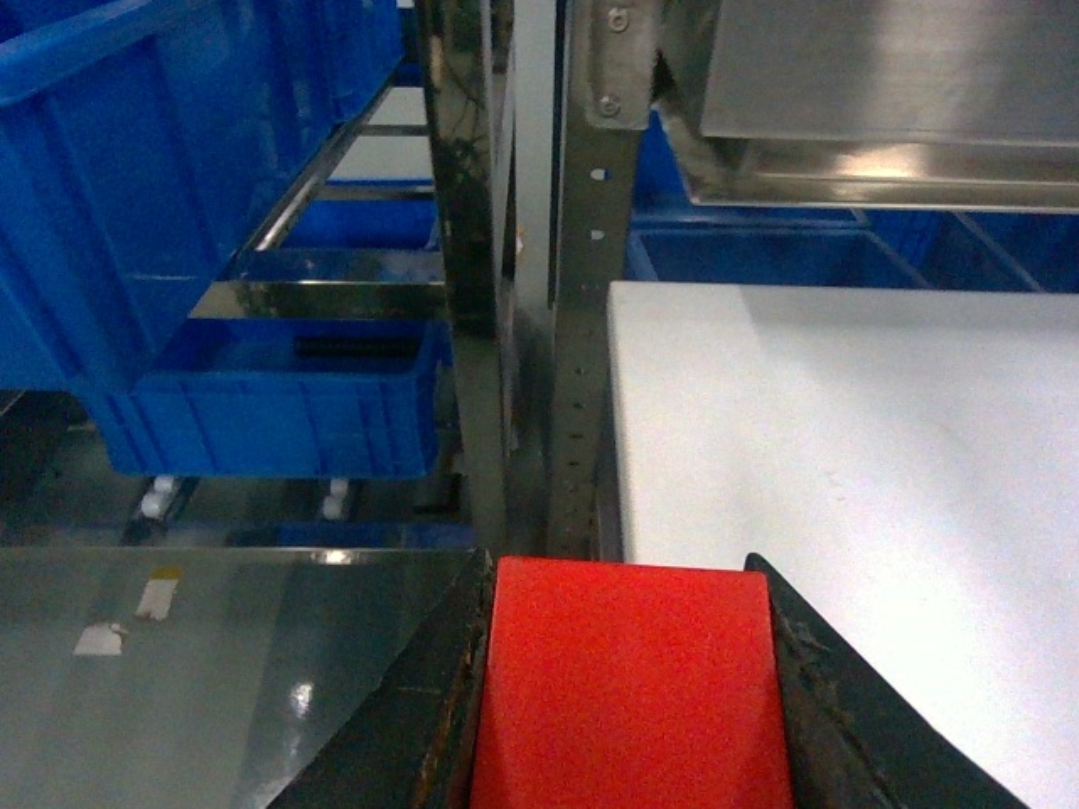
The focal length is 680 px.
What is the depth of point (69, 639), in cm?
99.5
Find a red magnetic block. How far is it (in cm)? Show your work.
Pixel: (628, 683)
Edge pixels: (486, 683), (776, 683)
Size in the image = 776 - 486 = 290 px
Physical size: about 3.4 cm
Depth = focal length * physical size / size in the image = 680 * 3.4 / 290 = 8.0 cm
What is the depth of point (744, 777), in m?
0.075
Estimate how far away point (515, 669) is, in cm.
7.7
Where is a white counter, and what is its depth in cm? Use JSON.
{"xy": [843, 439], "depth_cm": 35.7}
